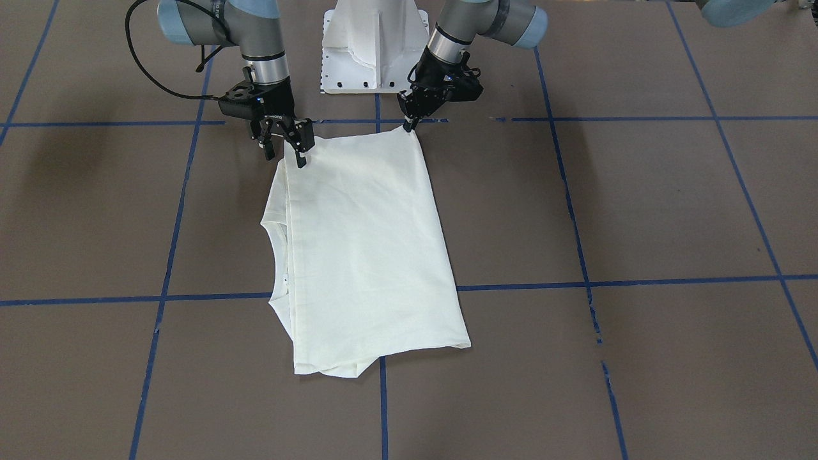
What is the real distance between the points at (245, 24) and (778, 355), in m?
1.106
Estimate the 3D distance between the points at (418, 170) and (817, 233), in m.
0.847
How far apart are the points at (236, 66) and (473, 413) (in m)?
0.922
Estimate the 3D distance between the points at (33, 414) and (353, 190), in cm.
65.9
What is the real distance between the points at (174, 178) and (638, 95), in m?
1.077
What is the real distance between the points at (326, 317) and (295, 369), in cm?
10.4
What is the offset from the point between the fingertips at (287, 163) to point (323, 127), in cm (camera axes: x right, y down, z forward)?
6.2, -9.0, 6.3
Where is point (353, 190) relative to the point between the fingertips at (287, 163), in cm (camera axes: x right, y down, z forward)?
13.8, 5.8, -0.8
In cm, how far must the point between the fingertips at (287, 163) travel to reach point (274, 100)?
15.6
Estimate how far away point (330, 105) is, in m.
1.013
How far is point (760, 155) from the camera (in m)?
1.013
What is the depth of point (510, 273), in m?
0.860
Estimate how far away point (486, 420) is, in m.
0.749
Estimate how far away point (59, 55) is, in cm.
103.6
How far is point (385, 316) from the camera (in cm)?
80.3
